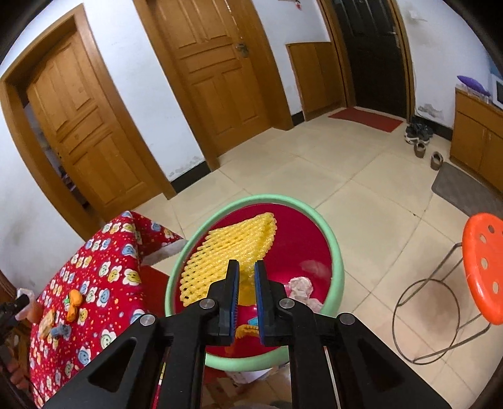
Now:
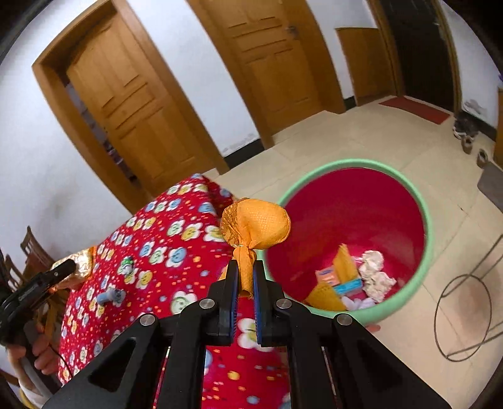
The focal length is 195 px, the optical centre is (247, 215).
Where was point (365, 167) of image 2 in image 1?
[274, 202]
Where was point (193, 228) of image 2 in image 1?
[116, 270]
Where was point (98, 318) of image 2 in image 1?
[54, 350]
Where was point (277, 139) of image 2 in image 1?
[223, 160]
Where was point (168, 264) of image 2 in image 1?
[98, 304]
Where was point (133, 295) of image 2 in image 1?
[76, 331]
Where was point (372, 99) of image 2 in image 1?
[321, 113]
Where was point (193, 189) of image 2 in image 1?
[121, 229]
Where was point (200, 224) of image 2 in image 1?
[121, 267]
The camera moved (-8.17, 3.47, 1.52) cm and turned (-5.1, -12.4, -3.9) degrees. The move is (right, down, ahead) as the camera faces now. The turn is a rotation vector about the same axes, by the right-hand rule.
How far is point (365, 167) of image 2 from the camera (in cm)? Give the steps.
In image 1: (274, 202)
Lens distortion: too large to triangulate
Depth: about 25.2 cm
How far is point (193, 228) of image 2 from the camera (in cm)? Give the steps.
In image 1: (116, 270)
Lens distortion: too large to triangulate
Depth: about 30.4 cm
